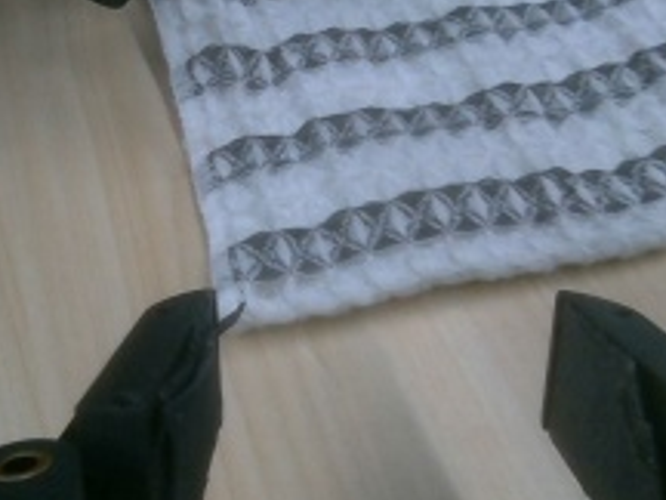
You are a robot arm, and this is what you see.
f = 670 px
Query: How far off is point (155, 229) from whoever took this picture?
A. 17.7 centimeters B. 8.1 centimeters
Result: A. 17.7 centimeters
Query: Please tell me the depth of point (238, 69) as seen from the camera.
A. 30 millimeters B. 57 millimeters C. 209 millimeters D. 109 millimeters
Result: C. 209 millimeters
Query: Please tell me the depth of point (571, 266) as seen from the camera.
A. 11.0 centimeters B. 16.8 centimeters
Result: B. 16.8 centimeters
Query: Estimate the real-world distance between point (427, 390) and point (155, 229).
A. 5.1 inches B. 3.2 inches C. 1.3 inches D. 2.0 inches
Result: B. 3.2 inches
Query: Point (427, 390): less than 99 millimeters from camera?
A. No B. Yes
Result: A. No
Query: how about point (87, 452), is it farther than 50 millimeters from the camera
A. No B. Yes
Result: B. Yes
